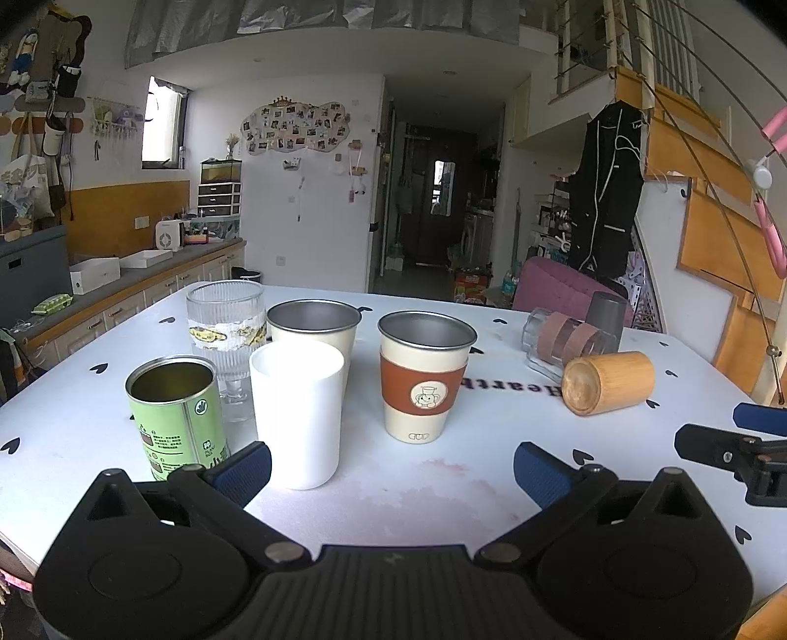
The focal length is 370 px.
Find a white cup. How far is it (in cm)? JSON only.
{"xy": [296, 411], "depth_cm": 21.4}
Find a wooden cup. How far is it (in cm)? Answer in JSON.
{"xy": [608, 382], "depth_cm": 34.5}
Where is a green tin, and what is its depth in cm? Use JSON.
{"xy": [172, 409], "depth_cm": 20.3}
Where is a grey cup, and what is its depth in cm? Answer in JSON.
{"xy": [608, 310], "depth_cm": 47.4}
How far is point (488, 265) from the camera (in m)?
3.022
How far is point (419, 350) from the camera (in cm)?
27.2
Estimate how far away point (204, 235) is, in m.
2.361
